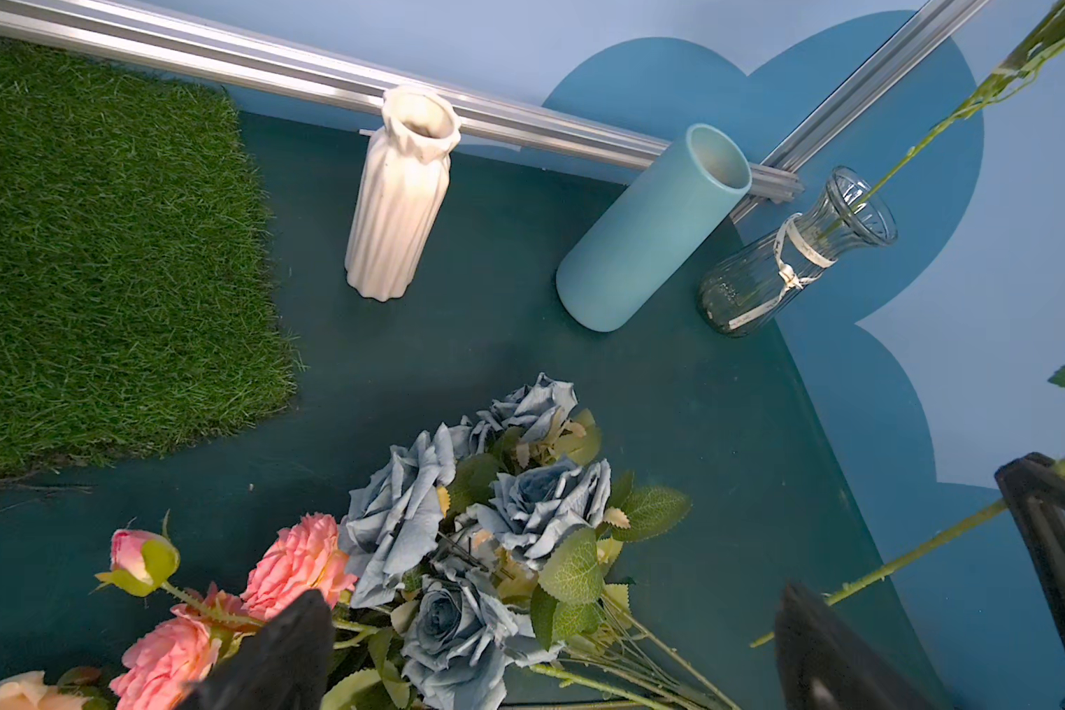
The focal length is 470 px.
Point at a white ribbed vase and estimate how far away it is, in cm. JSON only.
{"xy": [405, 178], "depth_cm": 30.4}
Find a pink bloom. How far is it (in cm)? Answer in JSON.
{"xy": [303, 562], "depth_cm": 26.6}
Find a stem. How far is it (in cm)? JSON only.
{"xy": [568, 679], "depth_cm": 35.4}
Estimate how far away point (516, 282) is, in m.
0.50
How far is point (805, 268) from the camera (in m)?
0.52
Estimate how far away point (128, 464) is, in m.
0.30
